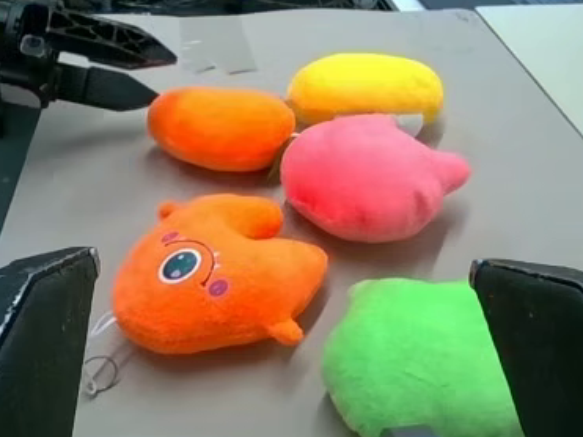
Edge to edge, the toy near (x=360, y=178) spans 9.0 centimeters.
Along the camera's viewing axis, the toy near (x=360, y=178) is 32.6 centimeters out.
